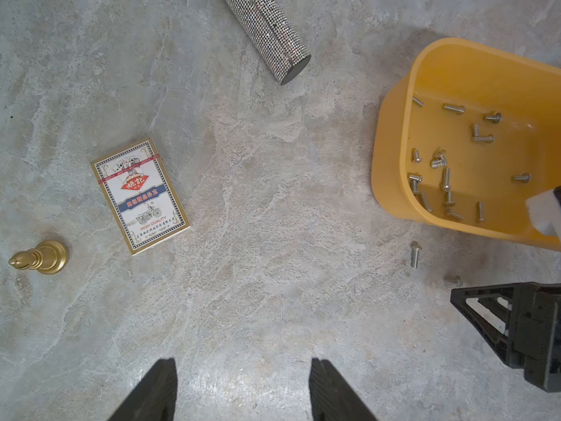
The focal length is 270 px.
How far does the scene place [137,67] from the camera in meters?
0.250

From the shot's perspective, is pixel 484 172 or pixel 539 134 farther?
pixel 539 134

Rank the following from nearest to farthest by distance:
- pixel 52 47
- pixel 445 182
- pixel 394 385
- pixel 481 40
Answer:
pixel 52 47, pixel 394 385, pixel 445 182, pixel 481 40

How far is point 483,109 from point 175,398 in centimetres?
40.6

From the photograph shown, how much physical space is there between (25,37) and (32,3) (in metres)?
0.033

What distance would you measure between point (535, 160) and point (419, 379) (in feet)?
0.912

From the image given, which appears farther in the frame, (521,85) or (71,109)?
(521,85)

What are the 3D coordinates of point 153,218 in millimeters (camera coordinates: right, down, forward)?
(-115, 7, 230)

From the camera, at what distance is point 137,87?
0.249m

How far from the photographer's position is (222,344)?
0.842 feet

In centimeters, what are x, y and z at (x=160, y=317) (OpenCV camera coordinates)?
(-11.4, 9.5, 24.3)

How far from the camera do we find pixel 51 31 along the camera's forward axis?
0.760 feet

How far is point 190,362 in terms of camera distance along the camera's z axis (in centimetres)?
24.8

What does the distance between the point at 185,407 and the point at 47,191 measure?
22.8cm

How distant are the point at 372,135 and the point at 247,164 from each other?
143 mm

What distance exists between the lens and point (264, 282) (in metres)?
0.271

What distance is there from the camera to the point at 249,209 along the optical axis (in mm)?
272

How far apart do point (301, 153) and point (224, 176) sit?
8.5cm

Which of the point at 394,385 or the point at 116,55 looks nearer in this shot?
the point at 116,55

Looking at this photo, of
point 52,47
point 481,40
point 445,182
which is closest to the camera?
point 52,47

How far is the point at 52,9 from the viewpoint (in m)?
0.233

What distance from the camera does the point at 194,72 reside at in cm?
26.5

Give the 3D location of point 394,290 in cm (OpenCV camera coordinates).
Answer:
(11.9, 8.1, 30.8)
